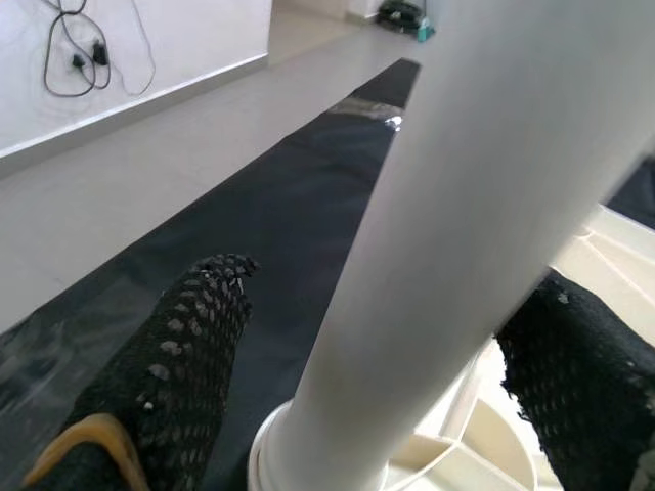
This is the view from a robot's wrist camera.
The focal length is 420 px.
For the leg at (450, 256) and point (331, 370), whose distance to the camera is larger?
Point (331, 370) is further.

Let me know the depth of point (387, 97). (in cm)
53.3cm or so.

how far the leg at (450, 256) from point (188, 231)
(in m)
Around 0.252m.

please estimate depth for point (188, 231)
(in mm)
The depth is 291mm.

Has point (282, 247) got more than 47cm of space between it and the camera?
No.

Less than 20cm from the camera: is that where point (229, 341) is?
Yes.

